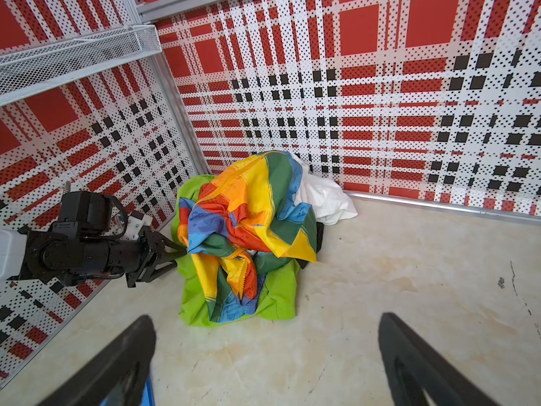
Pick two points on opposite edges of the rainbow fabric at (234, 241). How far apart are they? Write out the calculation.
Actual size ~ 23.0 cm
Edges: (191, 258), (312, 211)
Size in the image = sqrt((312 - 191)**2 + (258 - 211)**2) = 130 px
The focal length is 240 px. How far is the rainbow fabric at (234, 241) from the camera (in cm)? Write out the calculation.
Depth = focal length * actual size / size in the image = 240 * 23.0 / 130 = 42.5 cm
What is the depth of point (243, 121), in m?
0.692
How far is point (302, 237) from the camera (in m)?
0.423
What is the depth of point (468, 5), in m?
0.368
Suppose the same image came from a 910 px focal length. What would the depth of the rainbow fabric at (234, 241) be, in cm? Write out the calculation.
Depth = focal length * actual size / size in the image = 910 * 23.0 / 130 = 161.0 cm
